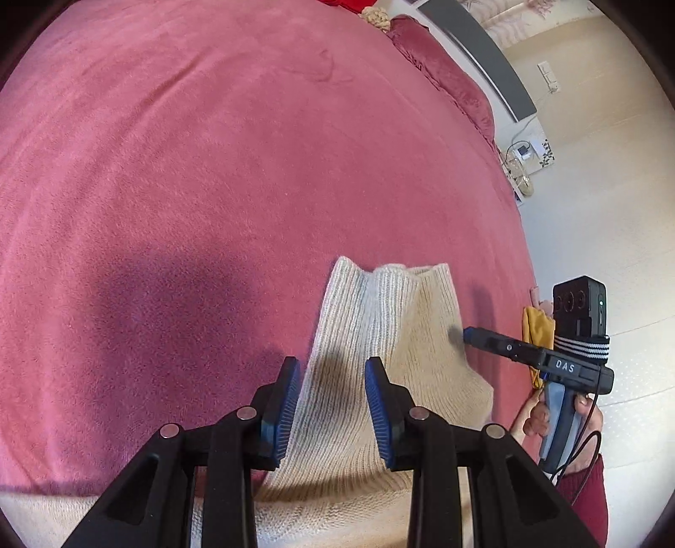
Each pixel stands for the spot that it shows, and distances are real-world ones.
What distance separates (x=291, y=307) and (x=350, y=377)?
0.185 ft

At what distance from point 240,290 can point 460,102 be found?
1222 mm

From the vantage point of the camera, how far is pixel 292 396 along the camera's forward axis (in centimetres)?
10.1

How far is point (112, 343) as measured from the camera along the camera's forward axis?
0.275 ft

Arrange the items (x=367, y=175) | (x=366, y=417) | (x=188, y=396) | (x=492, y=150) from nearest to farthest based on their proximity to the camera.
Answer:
(x=188, y=396) → (x=366, y=417) → (x=367, y=175) → (x=492, y=150)

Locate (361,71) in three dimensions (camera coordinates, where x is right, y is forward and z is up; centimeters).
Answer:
(4.8, 30.5, 36.0)

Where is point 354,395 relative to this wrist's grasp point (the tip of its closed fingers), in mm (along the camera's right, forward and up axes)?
(14, 20, -30)

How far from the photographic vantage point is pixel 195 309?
11.3 cm

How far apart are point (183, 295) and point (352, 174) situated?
0.167 meters

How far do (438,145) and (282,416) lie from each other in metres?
0.479

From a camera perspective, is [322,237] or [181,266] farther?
[322,237]

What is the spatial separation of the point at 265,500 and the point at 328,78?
1.309 ft

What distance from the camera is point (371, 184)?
8.64 inches

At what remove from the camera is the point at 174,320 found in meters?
0.106

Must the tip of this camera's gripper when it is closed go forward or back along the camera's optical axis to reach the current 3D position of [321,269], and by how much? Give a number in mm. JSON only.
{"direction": "forward", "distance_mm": 33}

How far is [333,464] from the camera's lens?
0.425 feet

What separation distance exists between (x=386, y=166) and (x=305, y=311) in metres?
0.186

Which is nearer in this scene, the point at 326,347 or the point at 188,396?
the point at 188,396

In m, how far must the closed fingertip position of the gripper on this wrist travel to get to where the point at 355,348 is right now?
0.034

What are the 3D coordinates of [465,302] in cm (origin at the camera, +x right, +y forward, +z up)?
(16.1, 28.2, -1.3)

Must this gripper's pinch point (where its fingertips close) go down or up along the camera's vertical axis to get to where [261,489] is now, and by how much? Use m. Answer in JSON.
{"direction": "down", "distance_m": 0.074}

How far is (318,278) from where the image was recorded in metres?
0.160

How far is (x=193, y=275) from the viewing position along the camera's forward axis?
116 mm

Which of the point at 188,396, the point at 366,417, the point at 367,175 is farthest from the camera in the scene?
the point at 367,175

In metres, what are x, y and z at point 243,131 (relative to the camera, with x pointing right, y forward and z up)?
(-0.063, 0.151, 0.114)

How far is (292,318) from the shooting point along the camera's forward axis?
0.472ft

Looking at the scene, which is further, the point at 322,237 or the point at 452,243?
the point at 452,243
